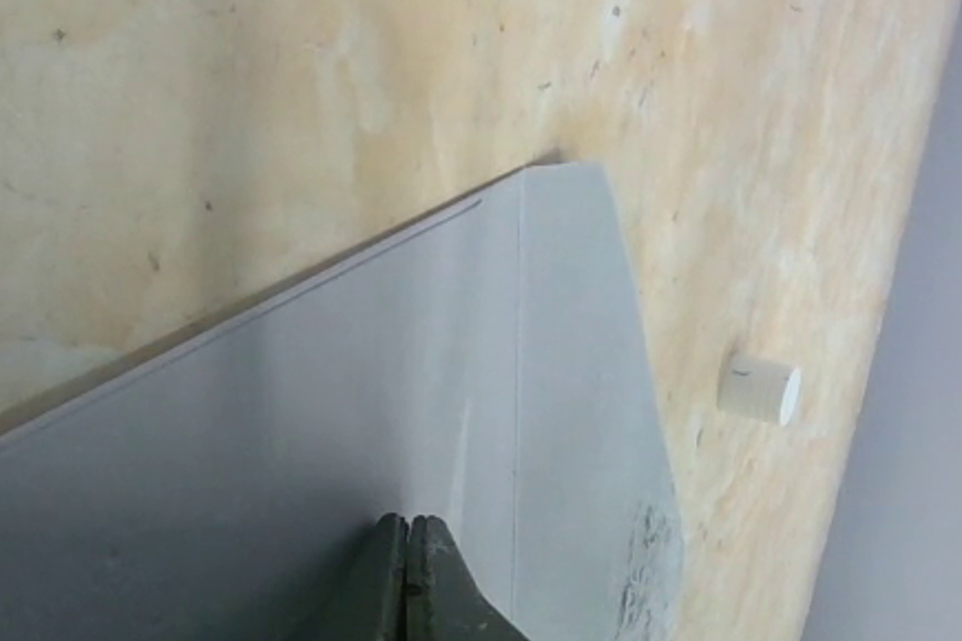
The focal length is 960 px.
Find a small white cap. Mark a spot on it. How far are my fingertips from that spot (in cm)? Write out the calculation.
Where the fingertips would meet: at (406, 542), depth ≈ 14.9 cm
Small white cap: at (759, 394), depth ≈ 30.4 cm
Ahead = object depth - fingertip depth = 30.4 - 14.9 = 15.5 cm
Right of the fingertips ≈ 11.3 cm
Down from the fingertips ≈ -2.7 cm
Straight-line distance = sqrt(ahead^2 + right^2 + down^2) = sqrt(15.5^2 + 11.3^2 + (-2.7)^2) = 19.4 cm
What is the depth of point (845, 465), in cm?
68.7
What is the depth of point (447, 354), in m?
0.153
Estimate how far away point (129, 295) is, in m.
0.099
